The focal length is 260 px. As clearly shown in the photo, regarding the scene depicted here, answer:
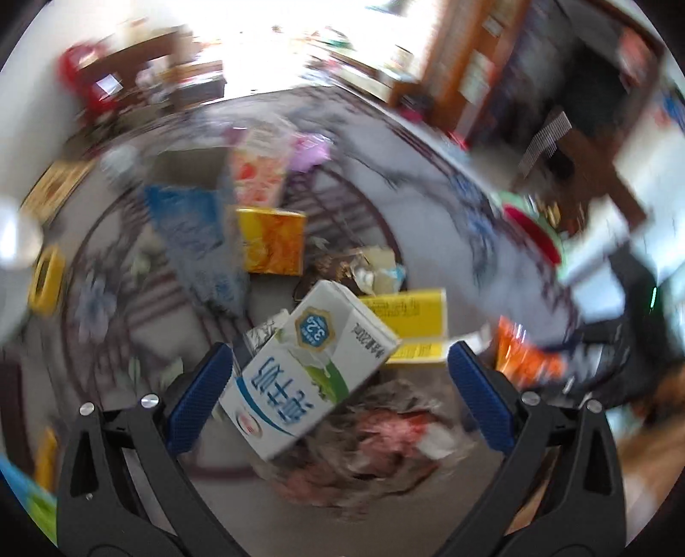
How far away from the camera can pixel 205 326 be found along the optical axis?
0.722 ft

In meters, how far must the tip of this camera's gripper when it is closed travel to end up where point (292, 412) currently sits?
0.055

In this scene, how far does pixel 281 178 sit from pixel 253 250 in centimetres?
10.4

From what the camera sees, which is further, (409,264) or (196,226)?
(409,264)

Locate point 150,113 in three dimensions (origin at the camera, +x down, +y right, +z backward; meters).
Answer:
(-0.426, -0.520, -0.483)

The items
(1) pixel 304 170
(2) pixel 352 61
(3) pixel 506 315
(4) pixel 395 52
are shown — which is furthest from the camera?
(2) pixel 352 61

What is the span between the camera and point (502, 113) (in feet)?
6.289

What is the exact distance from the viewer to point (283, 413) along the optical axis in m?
0.135

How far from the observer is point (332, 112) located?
49.0cm

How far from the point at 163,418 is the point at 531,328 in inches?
14.93

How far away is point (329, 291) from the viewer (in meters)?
0.134

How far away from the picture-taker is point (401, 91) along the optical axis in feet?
7.209

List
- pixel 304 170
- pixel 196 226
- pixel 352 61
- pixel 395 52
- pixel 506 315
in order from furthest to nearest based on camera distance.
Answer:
1. pixel 352 61
2. pixel 395 52
3. pixel 304 170
4. pixel 506 315
5. pixel 196 226

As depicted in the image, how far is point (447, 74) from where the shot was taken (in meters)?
1.841

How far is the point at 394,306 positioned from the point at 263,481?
0.589 ft

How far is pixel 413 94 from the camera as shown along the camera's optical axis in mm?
2212

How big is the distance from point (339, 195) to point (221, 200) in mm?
239

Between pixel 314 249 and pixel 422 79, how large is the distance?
2.761 metres

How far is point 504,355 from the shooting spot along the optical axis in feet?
0.769

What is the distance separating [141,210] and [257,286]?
21.4 cm

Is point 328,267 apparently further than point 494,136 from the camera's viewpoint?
No

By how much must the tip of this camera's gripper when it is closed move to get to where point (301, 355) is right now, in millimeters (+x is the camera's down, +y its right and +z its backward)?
(12, -21, -5)

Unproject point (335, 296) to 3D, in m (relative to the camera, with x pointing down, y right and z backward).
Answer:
(0.014, -0.003, -0.132)

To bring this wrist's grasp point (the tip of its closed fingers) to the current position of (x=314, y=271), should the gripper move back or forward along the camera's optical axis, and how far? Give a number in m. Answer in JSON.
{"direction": "forward", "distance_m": 0.110}

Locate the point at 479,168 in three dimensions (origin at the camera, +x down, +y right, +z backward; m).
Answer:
(-0.891, 1.225, -1.984)

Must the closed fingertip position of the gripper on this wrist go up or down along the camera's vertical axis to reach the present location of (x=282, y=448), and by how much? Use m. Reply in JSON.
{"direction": "down", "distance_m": 0.077}

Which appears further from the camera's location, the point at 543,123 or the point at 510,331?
the point at 543,123
